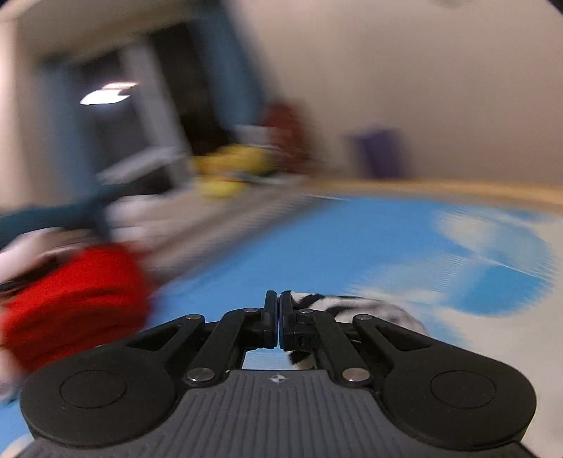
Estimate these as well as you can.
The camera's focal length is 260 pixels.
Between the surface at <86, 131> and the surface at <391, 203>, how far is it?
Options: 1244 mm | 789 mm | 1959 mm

1959 mm

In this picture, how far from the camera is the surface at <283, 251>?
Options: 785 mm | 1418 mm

785 mm

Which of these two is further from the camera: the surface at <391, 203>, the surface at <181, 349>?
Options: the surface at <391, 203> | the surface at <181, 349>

the surface at <391, 203>

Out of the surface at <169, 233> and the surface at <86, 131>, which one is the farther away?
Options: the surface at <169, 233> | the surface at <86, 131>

the surface at <86, 131>

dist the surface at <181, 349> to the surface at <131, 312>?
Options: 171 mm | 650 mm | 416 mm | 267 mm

650 mm

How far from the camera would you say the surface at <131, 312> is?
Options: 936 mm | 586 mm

586 mm

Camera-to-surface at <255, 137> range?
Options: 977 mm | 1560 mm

1560 mm

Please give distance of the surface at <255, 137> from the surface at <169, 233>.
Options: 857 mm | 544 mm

857 mm

